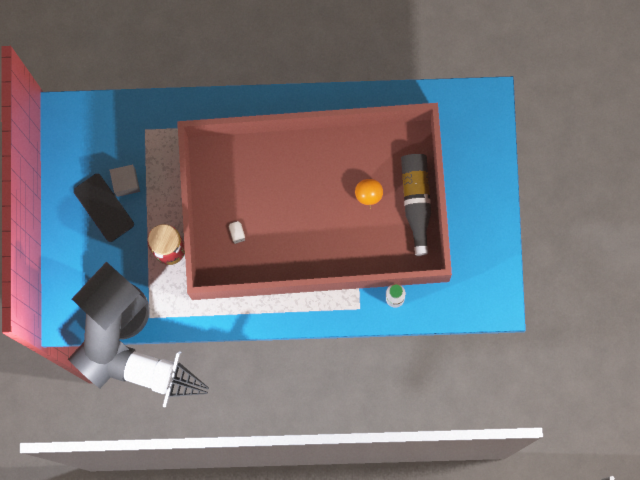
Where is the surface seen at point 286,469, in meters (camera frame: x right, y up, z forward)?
(-0.093, -0.637, 5.120)

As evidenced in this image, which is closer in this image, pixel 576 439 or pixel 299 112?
pixel 299 112

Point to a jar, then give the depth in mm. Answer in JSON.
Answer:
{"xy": [166, 244], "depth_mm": 4162}

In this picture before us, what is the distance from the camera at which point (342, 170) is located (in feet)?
14.21

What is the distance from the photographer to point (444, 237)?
13.721 ft

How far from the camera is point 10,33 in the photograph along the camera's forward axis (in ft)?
17.52

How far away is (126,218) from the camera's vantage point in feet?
14.17

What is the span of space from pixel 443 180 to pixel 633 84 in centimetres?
127.4

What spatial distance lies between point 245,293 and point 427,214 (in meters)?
0.46

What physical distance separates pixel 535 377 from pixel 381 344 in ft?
1.44

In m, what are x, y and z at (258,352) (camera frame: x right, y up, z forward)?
(-0.173, -0.316, 5.175)

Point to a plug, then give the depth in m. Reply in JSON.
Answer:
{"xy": [236, 232], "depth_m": 4.305}

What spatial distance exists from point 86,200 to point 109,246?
0.12 meters

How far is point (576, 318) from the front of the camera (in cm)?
517.0

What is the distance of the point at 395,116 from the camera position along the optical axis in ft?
14.06

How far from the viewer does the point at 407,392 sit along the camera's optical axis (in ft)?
16.89

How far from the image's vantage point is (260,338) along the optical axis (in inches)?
168.32

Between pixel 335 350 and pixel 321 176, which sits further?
pixel 335 350
